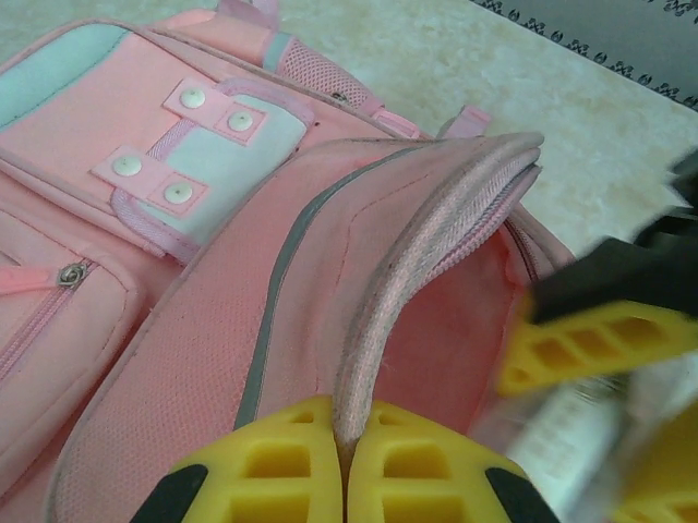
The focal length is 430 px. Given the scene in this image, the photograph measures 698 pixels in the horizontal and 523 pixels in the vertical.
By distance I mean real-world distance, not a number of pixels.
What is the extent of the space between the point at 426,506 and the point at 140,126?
24.7 cm

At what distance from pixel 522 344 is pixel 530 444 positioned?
3.1 centimetres

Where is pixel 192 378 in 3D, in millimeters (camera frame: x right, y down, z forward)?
(-55, 42, 158)

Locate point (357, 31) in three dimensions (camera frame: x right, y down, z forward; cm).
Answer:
(1.5, -23.2, 42.2)

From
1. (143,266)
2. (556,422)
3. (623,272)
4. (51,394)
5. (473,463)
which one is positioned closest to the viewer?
(473,463)

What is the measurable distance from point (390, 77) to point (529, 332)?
334mm

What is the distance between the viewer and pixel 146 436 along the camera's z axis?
14.7 cm

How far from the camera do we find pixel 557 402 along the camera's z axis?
0.14m

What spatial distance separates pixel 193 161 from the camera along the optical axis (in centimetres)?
23.6

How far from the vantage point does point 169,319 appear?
0.17 metres

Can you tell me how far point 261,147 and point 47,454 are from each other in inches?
7.00

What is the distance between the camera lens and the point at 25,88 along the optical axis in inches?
9.52

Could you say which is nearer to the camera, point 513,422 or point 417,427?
point 417,427

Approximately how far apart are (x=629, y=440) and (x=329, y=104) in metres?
0.23

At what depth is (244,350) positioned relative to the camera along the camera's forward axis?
162mm

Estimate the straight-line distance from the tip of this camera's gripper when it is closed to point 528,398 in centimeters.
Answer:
8.1

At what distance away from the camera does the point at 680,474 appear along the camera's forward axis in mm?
121

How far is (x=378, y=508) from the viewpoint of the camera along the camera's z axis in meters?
0.06

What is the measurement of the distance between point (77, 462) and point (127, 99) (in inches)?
7.71

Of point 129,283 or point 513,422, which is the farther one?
point 129,283

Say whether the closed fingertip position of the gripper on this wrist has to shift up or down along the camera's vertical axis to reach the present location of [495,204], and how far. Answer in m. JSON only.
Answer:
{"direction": "up", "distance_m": 0.049}

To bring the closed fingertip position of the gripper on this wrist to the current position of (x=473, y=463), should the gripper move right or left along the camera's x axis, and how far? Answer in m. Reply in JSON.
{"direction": "right", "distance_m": 0.019}

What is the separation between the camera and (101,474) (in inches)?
5.61

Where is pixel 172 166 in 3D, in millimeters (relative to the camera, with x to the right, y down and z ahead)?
(-92, -54, 233)

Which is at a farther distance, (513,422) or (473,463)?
(513,422)

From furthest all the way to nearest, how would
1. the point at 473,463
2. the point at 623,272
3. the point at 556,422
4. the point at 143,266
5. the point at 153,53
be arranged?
the point at 153,53
the point at 143,266
the point at 556,422
the point at 623,272
the point at 473,463

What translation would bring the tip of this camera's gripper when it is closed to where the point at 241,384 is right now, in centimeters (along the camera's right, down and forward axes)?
(-3.7, 0.9, 6.1)
